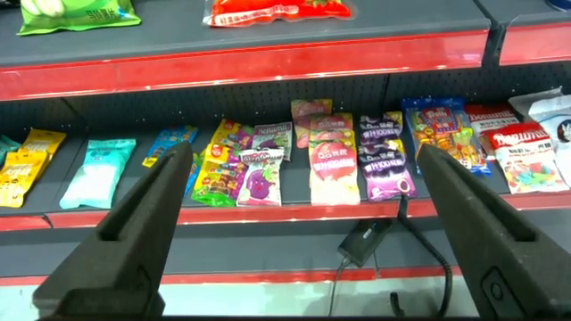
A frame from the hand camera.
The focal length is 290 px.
| distance pixel (539, 47) to pixel (353, 193) (cm) | 41.7 |
| pixel (313, 259) camera distance (cm) | 97.7 |
| camera depth of pixel (539, 47) (cm) | 32.7 |
| farther from viewpoint pixel (116, 36) vs pixel (25, 270) | pixel (25, 270) |
